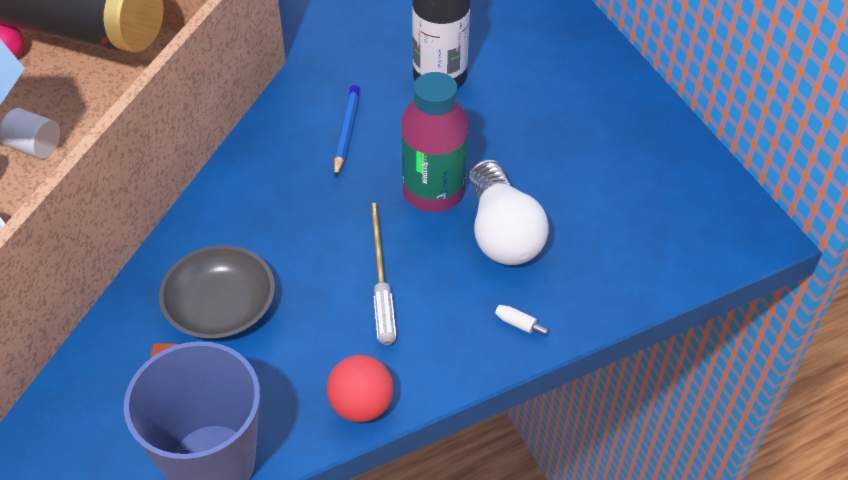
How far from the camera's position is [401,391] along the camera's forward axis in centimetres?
74.7

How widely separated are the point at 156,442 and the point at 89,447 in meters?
0.063

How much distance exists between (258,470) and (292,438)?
0.099 ft

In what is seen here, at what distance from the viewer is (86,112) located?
35.64 inches

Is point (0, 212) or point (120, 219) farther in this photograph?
point (0, 212)

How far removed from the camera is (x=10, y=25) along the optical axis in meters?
0.905

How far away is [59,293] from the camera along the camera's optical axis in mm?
745

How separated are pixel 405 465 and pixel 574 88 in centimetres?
84.2

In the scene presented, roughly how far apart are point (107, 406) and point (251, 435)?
0.135 m

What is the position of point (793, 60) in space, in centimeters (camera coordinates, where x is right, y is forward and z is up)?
(25.7, 78.1, 12.5)

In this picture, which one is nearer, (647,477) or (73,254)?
(73,254)

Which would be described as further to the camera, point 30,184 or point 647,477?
point 647,477

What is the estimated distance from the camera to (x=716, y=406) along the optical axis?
1064 millimetres

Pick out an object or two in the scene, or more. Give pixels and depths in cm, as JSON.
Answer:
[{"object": "pencil", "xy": [346, 127], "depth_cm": 88.9}, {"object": "bowl", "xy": [216, 291], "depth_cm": 79.3}]

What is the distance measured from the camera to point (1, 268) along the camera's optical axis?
2.220ft

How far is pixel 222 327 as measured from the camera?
2.537 ft

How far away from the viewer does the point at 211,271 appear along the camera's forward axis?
0.801 m

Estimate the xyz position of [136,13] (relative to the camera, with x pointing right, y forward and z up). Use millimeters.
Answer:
(-221, 861, 174)
